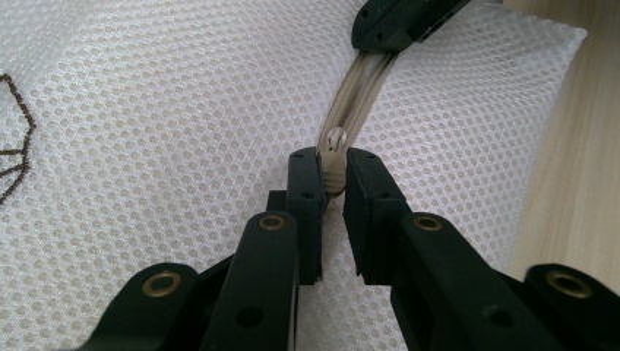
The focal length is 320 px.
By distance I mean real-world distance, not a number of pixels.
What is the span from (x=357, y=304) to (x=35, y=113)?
5.24 inches

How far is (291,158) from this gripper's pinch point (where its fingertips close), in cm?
2.3

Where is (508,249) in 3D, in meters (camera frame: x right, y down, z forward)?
(0.080, 0.030, 0.127)

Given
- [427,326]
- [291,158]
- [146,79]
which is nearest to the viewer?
[427,326]

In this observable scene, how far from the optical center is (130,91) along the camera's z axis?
0.121 m

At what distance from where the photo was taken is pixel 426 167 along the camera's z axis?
12.7 centimetres

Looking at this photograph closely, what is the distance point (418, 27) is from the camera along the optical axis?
0.383ft

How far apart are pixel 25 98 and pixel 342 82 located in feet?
0.391

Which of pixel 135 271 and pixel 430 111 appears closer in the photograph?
pixel 135 271

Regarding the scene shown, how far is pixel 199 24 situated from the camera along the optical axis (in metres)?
0.133

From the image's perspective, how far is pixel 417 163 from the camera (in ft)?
0.417

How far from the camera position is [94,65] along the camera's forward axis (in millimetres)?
121

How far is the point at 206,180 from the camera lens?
116mm

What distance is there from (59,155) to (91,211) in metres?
0.023

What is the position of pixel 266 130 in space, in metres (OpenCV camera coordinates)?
(-0.017, -0.018, 0.125)

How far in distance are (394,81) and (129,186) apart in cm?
11.3

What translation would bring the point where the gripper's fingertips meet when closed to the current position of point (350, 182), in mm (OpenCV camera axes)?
(2, 0, -17)

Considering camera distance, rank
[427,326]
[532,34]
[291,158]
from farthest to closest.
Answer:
[532,34] > [291,158] > [427,326]

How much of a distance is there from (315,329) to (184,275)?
64 millimetres

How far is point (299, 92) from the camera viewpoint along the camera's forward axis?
0.131 m

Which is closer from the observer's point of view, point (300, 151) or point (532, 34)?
point (300, 151)

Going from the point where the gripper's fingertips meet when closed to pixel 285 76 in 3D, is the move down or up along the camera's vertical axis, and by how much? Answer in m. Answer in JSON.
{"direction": "up", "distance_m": 0.043}

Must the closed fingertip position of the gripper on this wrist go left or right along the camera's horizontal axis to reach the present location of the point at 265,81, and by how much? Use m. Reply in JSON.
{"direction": "left", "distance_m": 0.028}

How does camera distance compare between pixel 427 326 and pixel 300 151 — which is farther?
pixel 300 151

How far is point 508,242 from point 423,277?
8.9cm

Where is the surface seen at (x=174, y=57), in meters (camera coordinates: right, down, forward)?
(-0.054, -0.047, 0.127)

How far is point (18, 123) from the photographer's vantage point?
0.111 meters
